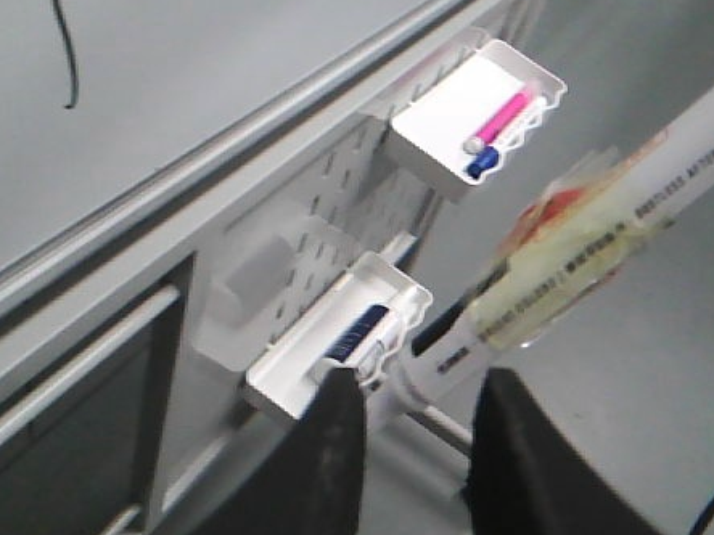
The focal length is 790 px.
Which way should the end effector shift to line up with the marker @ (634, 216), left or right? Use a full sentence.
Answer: To line up with the marker @ (634, 216), the gripper must shift right.
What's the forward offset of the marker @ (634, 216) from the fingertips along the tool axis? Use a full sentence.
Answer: Looking down the gripper's axis, the fingertips are behind the marker @ (634, 216) by 44 millimeters.
